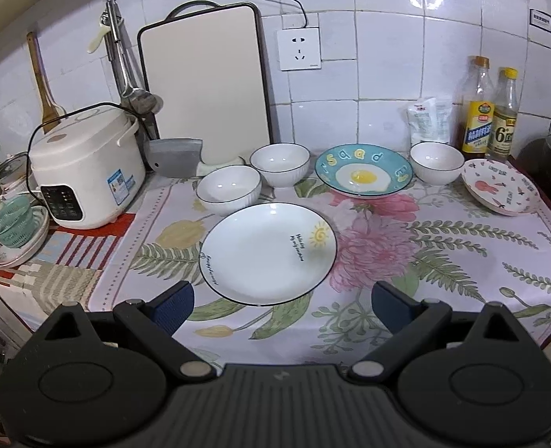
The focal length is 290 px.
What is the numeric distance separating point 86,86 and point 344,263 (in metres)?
0.754

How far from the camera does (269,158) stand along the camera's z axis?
603mm

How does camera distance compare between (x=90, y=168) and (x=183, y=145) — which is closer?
(x=90, y=168)

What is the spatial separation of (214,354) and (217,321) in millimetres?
46

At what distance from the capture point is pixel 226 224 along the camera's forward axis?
478 mm

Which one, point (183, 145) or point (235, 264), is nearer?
point (235, 264)

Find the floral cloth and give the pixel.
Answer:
(414, 256)

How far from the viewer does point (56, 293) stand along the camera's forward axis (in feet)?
1.419

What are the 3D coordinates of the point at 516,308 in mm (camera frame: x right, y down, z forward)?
(349, 127, 306)

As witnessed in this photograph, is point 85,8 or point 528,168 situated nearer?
point 85,8

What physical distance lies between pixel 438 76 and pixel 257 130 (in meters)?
0.433

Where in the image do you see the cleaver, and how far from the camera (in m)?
(174, 157), 0.653 m

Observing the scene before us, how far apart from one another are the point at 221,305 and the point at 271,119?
43.9 cm

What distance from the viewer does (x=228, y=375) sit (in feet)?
0.194

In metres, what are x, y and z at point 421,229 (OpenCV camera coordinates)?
(0.246, 0.010, 0.453)

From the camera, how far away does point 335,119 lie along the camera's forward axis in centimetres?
63.2

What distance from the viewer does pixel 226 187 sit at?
56.1 centimetres

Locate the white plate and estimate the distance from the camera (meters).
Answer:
(267, 252), 0.460 meters

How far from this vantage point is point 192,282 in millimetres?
433

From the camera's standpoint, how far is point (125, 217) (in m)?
0.580
